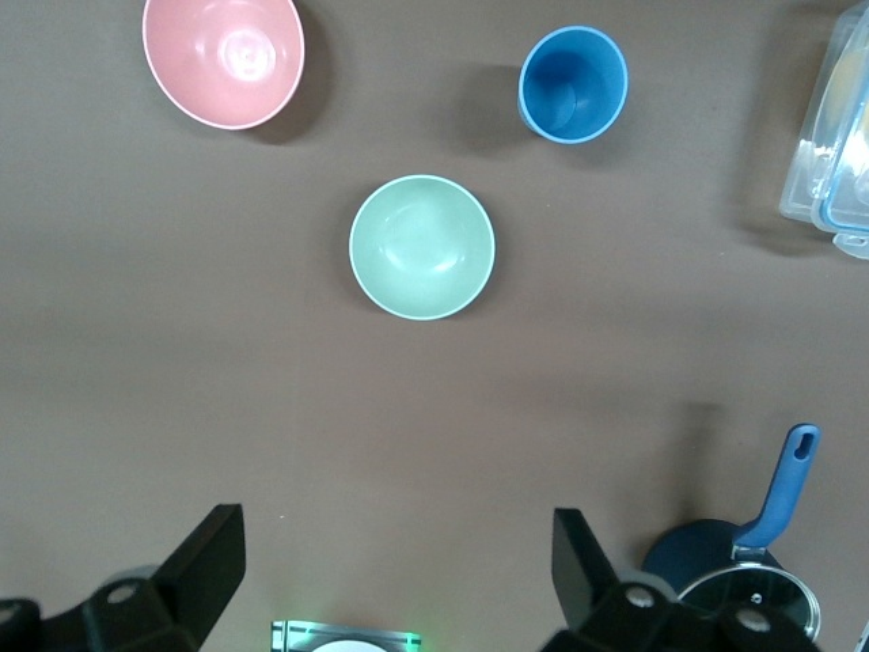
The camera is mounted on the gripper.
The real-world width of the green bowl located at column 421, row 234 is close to 135 mm.
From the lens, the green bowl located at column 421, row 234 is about 535 mm away.
